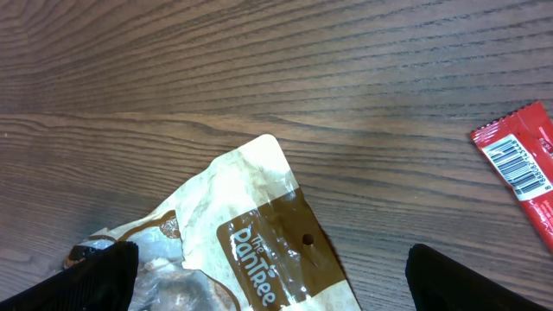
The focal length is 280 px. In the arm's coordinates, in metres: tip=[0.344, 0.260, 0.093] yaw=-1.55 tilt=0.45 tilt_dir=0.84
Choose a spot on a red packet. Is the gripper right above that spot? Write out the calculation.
Red packet: pixel (513, 141)
Going straight down, the gripper lands at: (324, 188)
Offset right in the image ~ 0.101 m
Offset up in the image ~ 0.035 m
Image right, in the arm's axes = (cos(yaw), sin(yaw)) = (cos(-1.55), sin(-1.55)) = (0.021, -1.000)
Image up, in the arm's axes = (-sin(yaw), cos(yaw)) = (1.000, 0.021)
Move = offset right * image right + offset up * image up = 0.101 * (0.021, -1.000) + 0.035 * (1.000, 0.021) = (0.037, -0.100) m
Target = tip + move = (0.344, 0.260) + (0.037, -0.100) = (0.381, 0.160) m
Length of the move = sqrt(0.037**2 + (-0.100)**2) = 0.107 m
Lined up (within 0.02 m)? 0.107 >= 0.02, so no
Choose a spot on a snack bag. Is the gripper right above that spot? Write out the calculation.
Snack bag: pixel (233, 225)
Going straight down, the gripper lands at: (324, 188)
Offset right in the image ~ -0.059 m
Offset up in the image ~ -0.028 m
Image right, in the arm's axes = (cos(yaw), sin(yaw)) = (cos(-1.55), sin(-1.55)) = (0.021, -1.000)
Image up, in the arm's axes = (-sin(yaw), cos(yaw)) = (1.000, 0.021)
Move = offset right * image right + offset up * image up = -0.059 * (0.021, -1.000) + (-0.028) * (1.000, 0.021) = (-0.029, 0.058) m
Target = tip + move = (0.344, 0.260) + (-0.029, 0.058) = (0.315, 0.318) m
Length of the move = sqrt((-0.029)**2 + 0.058**2) = 0.065 m
Lined up (within 0.02 m)? 0.065 >= 0.02, so no
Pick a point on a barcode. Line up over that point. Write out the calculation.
Barcode: pixel (515, 164)
Going straight down, the gripper lands at: (324, 188)
Offset right in the image ~ 0.102 m
Offset up in the image ~ 0.023 m
Image right, in the arm's axes = (cos(yaw), sin(yaw)) = (cos(-1.55), sin(-1.55)) = (0.021, -1.000)
Image up, in the arm's axes = (-sin(yaw), cos(yaw)) = (1.000, 0.021)
Move = offset right * image right + offset up * image up = 0.102 * (0.021, -1.000) + 0.023 * (1.000, 0.021) = (0.025, -0.102) m
Target = tip + move = (0.344, 0.260) + (0.025, -0.102) = (0.369, 0.158) m
Length of the move = sqrt(0.025**2 + (-0.102)**2) = 0.105 m
Lined up before the move (within 0.02 m)? 0.105 >= 0.02, so no
